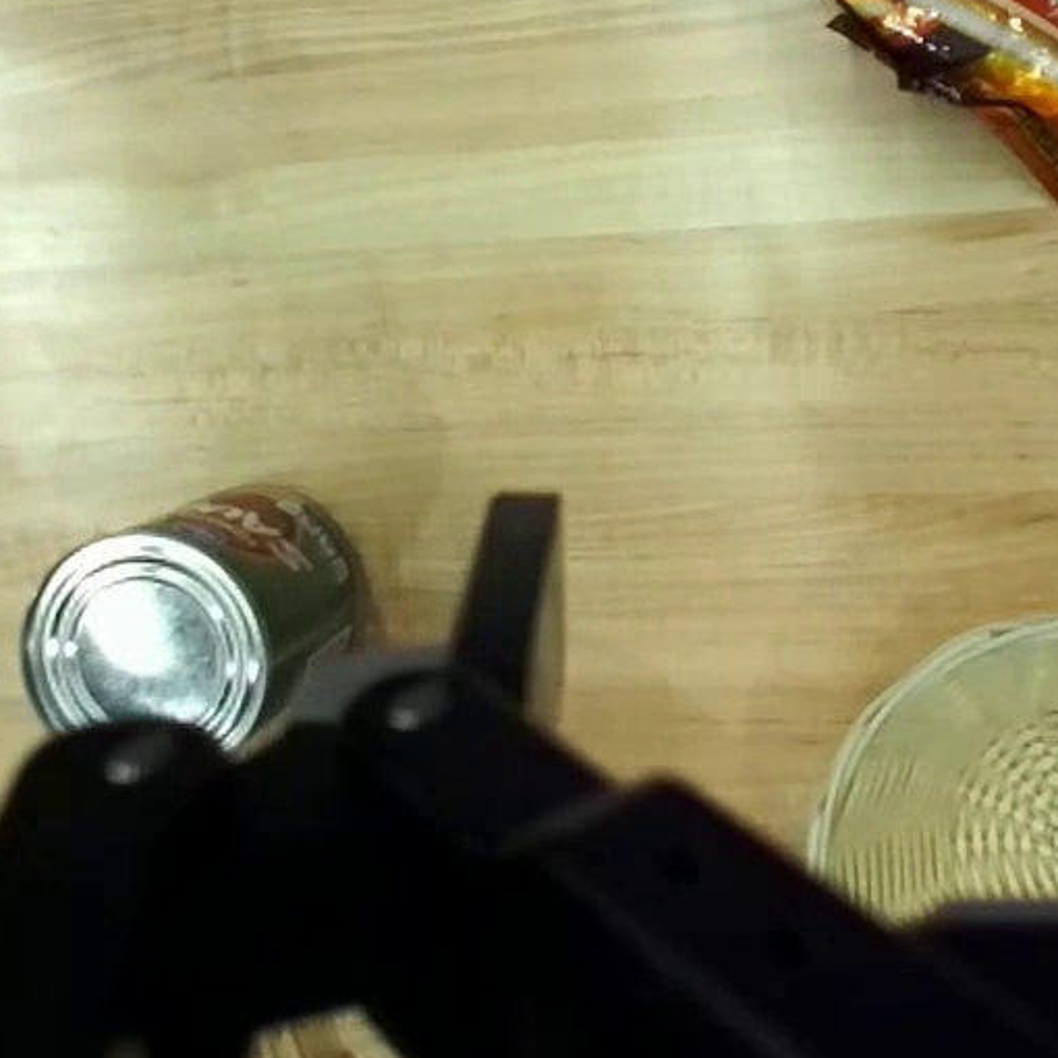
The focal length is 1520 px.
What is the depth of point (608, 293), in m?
0.44
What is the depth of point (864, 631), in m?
0.44
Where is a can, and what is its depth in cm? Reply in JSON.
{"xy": [189, 615], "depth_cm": 38.7}
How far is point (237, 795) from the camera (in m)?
0.11
